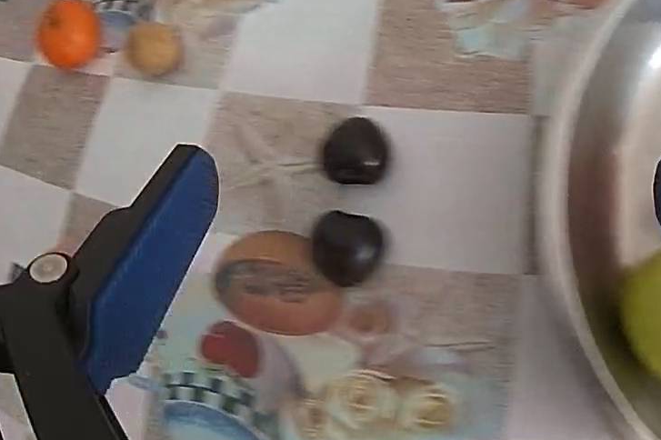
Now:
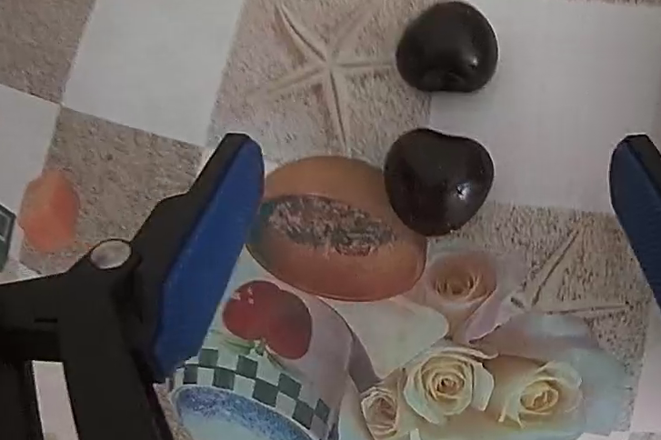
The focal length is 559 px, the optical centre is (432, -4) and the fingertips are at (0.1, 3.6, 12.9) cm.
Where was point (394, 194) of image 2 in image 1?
[317, 257]
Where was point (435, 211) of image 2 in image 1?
[344, 269]
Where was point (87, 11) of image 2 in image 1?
[91, 119]
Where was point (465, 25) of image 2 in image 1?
[364, 135]
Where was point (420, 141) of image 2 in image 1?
[332, 219]
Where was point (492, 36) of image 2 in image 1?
[389, 142]
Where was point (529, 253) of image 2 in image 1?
[419, 301]
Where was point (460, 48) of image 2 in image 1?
[361, 152]
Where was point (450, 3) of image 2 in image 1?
[356, 118]
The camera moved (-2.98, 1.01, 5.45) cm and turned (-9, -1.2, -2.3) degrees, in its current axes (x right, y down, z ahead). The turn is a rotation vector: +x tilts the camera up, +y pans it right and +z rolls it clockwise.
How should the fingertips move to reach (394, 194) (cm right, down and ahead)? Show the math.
Same point in image 1: (317, 257)
Lens distortion: too large to triangulate
Depth by eye ~ 13.2 cm
Right of the camera ~ -0.9 cm
Down from the camera ~ 4.9 cm
From the fingertips = (right, down, depth) - fingertips = (-0.9, 4.9, 13.2) - (0.1, 3.6, 12.9) = (-1.0, 1.3, 0.3) cm
Would closing now pinch that exact spot? maybe
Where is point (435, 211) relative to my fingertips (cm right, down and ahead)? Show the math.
Same point in image 1: (344, 269)
Lens distortion: too large to triangulate
Depth by eye ~ 12.7 cm
Right of the camera ~ 0.1 cm
Down from the camera ~ 5.1 cm
From the fingertips = (right, down, depth) - fingertips = (0.1, 5.1, 12.7) - (0.1, 3.6, 12.9) = (0.0, 1.5, -0.2) cm
Would closing now pinch that exact spot? maybe
